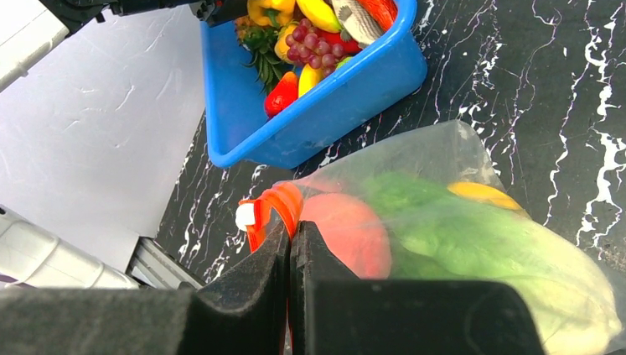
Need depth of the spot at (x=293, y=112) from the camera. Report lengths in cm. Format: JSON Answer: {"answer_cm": 40.2}
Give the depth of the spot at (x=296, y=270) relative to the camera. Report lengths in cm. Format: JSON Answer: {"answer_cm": 9.2}
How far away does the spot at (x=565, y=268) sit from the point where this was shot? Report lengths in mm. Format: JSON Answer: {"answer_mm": 265}
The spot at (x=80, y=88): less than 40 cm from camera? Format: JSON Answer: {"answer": false}
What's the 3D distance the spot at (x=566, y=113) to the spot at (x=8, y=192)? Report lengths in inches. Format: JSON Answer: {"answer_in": 31.9}
